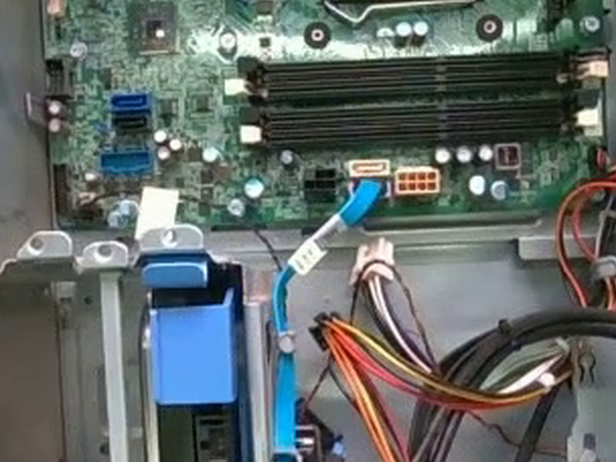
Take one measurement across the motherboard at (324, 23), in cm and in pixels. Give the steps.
Actual size ≈ 24.7 cm
Edges: (45, 23), (602, 23)
Size in the image = 602 - 45 = 557 px
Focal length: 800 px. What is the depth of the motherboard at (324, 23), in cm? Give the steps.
Depth = focal length × actual size / size in the image = 800 × 24.7 / 557 = 35.5 cm
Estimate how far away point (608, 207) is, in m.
0.34
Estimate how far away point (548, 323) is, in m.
0.30
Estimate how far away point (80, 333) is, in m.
0.38
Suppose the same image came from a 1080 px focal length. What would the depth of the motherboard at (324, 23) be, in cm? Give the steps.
Depth = focal length × actual size / size in the image = 1080 × 24.7 / 557 = 47.9 cm
